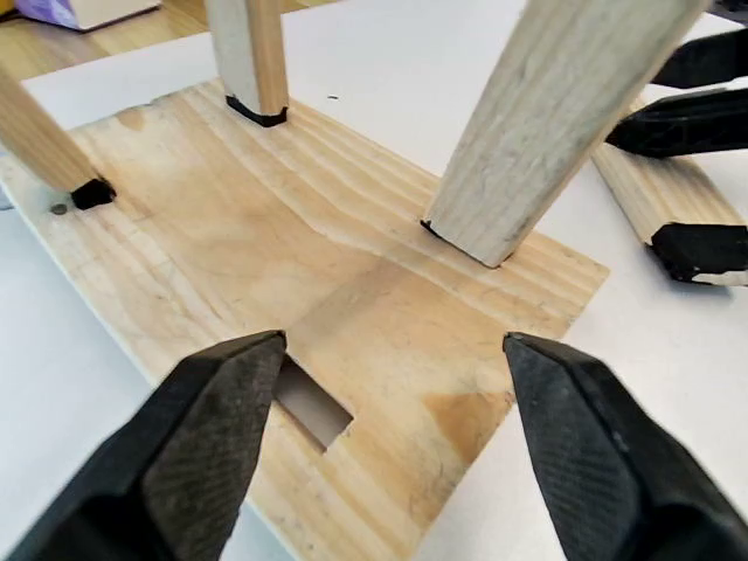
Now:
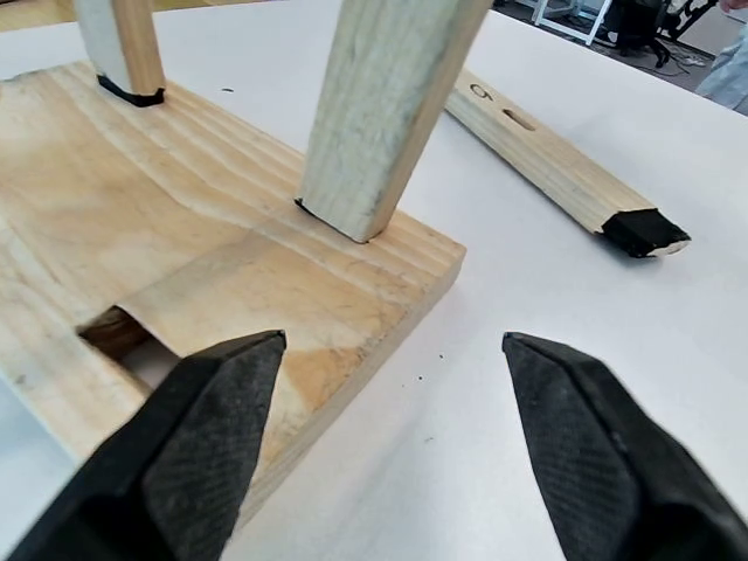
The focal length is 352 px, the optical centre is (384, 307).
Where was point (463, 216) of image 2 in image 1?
[593, 212]
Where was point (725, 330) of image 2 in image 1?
out of view
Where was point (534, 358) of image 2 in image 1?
on the gripper
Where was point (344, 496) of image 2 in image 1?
[495, 536]
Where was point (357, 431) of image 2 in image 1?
[501, 465]
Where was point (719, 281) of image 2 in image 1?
out of view
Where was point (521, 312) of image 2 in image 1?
[676, 330]
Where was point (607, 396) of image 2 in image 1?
on the gripper
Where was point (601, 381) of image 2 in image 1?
on the gripper
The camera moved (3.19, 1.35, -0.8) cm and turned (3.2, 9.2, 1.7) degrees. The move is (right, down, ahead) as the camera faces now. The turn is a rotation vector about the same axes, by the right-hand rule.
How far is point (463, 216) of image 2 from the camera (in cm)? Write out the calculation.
In image 1: (593, 212)
Lens distortion: small
With the camera's turn undone = (593, 212) rotated by (-3.2, -9.2, -1.7) degrees = (518, 234)
Shift in x = 518 - 463 = 55 px
Pixels from centre = 518 - 384 = 134 px
Depth = (focal length * move right - pixels from centre * move ahead) / shift = (352 * 3.19 - 134 * (-0.8)) / 55 = (1122.88 - (-107.2)) / 55 = 1230.08 / 55 = 22.4 cm
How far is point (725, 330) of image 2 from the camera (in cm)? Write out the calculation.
In image 1: out of view, so can't triangulate
Depth: about 19.9 cm
